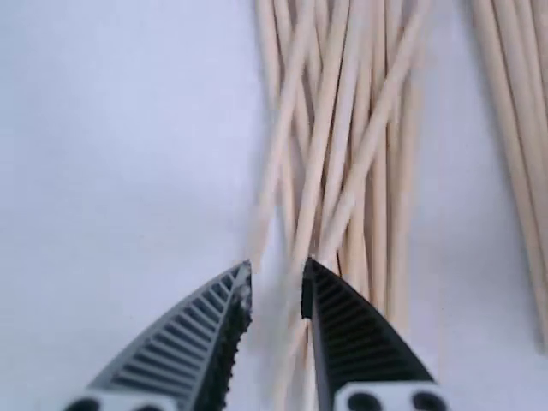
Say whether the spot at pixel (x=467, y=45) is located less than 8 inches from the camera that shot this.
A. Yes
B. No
A
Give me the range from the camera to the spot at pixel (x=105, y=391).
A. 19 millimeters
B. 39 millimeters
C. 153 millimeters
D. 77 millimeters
D
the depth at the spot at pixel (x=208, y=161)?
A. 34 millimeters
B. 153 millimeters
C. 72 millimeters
B
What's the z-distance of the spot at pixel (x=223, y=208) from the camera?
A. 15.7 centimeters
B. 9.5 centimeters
A
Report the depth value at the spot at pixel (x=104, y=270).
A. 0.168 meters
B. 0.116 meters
A
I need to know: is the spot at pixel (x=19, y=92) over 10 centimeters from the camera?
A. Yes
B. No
A
